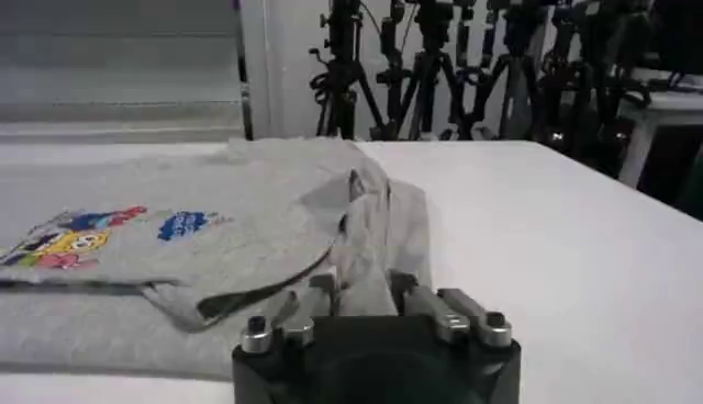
Seen from the camera, of point (304, 79) and point (213, 63) the further one is point (304, 79).
Relative to the camera, point (521, 27) sits at a depth of 1.036 meters.
In the real scene, point (276, 22) and point (304, 79) are separated by 0.216 meters, point to point.
The depth of point (178, 80) is 0.960 meters.
Point (276, 22) appears at a camera distance of 1.295 meters.
The direct distance between point (521, 27) and point (213, 63) works out to 0.877 meters.
A straight line from point (187, 43) to point (178, 80) would be 0.260 meters long.
The camera depth at point (278, 87) is 1.392 meters.
